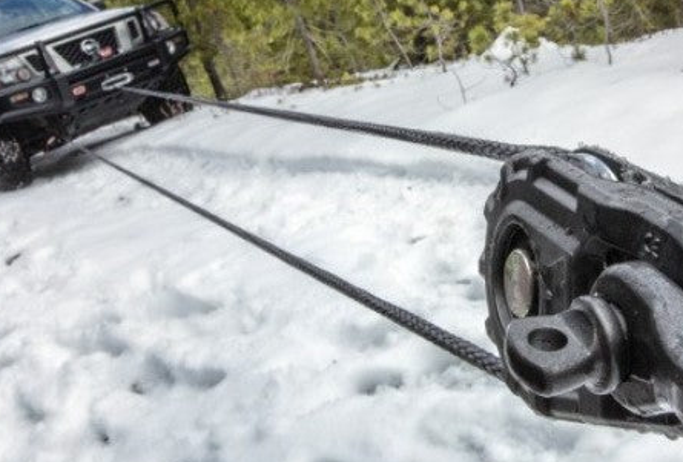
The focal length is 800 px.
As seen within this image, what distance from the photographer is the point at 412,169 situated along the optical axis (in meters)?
5.44

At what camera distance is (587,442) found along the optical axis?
2368 mm

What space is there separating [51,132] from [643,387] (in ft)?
30.4

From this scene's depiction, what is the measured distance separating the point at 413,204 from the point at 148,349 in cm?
173

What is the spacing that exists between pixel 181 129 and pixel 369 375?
745 centimetres

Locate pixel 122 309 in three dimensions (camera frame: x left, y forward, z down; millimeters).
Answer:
(1153, 4604, 403)

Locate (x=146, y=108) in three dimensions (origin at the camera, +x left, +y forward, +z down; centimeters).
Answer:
(258, 1118, -169)

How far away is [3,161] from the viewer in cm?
959

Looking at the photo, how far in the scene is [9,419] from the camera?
12.8ft

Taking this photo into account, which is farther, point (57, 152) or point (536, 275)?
point (57, 152)

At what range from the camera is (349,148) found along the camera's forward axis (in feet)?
20.4

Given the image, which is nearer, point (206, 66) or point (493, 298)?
point (493, 298)

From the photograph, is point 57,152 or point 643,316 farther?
point 57,152

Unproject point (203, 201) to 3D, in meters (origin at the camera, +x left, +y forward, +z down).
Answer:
(1.08, 6.66, -0.25)

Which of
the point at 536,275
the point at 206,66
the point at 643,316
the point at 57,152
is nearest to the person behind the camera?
the point at 643,316

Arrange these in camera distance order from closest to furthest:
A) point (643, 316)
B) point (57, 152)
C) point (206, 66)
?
point (643, 316) < point (57, 152) < point (206, 66)

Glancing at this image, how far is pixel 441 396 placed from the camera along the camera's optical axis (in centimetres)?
282

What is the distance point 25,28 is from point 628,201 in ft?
32.9

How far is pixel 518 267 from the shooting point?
144cm

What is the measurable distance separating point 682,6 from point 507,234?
24959 mm

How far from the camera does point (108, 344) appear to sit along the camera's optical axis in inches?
169

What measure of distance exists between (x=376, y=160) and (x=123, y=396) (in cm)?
266

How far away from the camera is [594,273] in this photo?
4.07 feet
